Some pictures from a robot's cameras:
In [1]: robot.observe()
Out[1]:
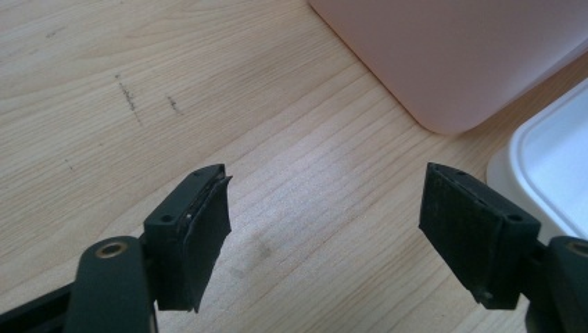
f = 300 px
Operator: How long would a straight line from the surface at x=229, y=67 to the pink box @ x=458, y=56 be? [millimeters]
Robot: About 126 mm.
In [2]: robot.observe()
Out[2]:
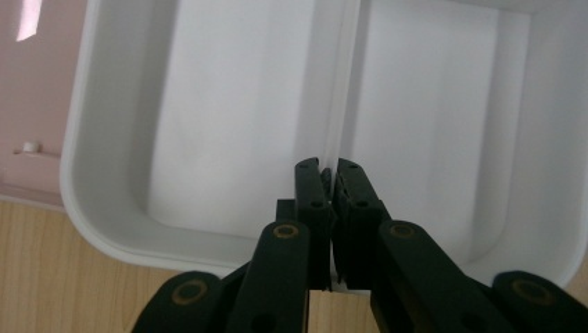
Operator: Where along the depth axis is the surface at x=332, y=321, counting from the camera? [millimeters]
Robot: About 236 mm.
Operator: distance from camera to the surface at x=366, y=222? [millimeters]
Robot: About 78 mm.
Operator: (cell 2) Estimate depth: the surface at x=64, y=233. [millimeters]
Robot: About 257 mm.
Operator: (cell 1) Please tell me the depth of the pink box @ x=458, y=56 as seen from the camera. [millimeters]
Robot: About 132 mm.
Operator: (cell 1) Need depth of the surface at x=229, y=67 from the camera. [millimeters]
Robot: About 187 mm.
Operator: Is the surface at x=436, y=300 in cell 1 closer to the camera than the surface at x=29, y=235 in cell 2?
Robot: Yes.
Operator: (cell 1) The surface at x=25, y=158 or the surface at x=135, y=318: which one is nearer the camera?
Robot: The surface at x=135, y=318.
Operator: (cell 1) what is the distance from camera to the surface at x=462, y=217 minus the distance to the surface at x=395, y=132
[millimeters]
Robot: About -92 mm.
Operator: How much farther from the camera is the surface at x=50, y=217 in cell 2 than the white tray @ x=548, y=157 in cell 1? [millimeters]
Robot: 89 mm.
